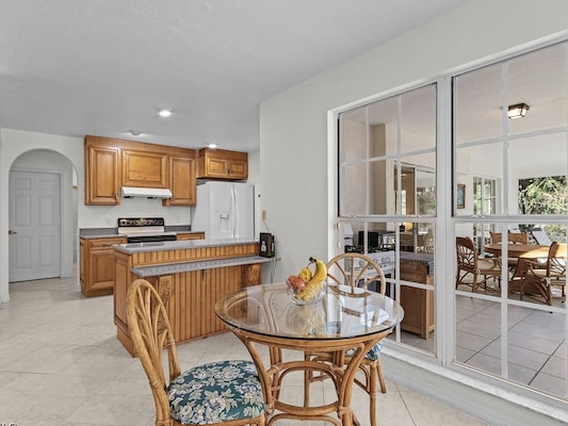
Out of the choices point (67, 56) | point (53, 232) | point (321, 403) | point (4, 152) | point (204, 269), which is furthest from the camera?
point (53, 232)

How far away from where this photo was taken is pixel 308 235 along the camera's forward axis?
314 cm

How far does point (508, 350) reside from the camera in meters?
2.73

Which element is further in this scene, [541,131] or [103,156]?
[103,156]

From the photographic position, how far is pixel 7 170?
179 inches

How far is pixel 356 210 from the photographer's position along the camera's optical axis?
10.7 feet

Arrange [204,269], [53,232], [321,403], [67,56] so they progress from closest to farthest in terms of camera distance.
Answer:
[321,403], [67,56], [204,269], [53,232]

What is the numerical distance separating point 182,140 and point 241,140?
93 centimetres

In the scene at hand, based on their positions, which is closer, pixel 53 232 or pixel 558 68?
pixel 558 68

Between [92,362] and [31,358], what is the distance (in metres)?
0.55

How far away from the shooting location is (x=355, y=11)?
2.04 meters

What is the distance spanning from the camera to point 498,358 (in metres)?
2.59

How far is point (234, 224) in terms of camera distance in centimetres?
591

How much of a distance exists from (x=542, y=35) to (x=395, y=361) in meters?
2.15

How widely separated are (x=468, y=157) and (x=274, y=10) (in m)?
1.74

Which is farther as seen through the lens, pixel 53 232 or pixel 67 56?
pixel 53 232

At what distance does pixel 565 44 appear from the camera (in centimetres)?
173

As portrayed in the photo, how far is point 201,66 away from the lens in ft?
9.15

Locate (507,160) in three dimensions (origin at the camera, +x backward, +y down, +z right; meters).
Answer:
(-1.99, -0.31, 1.32)

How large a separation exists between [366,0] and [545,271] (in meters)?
2.52

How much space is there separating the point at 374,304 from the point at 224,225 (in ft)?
14.0

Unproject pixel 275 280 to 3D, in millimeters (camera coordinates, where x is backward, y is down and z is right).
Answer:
(-3529, 711, -90)

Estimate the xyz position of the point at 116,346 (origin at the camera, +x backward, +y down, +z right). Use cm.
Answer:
(-306, 122, -152)
